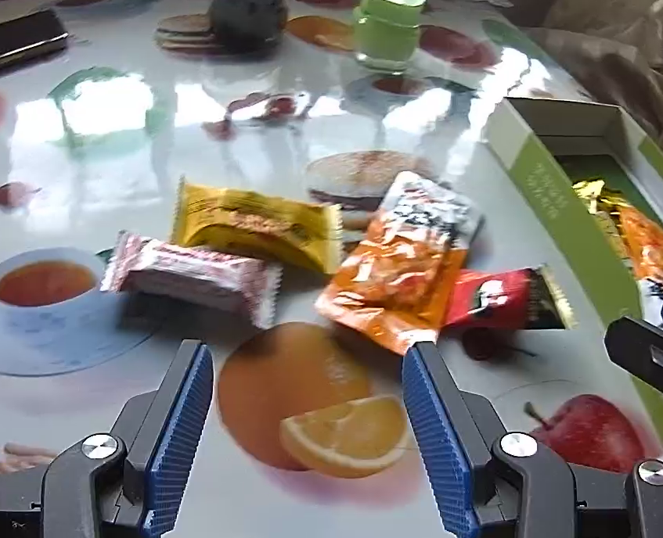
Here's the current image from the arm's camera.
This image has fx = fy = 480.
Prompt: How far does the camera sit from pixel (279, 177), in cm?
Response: Close to 26.2 centimeters.

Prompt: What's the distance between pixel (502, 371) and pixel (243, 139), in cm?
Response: Roughly 19.3 centimeters.

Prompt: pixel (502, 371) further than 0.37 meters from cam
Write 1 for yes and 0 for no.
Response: 0

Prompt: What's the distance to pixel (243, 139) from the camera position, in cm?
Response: That's 27.6 centimeters.

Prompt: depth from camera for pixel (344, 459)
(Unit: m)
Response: I'd say 0.178 meters.

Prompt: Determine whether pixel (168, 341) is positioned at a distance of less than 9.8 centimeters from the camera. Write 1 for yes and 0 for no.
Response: 0

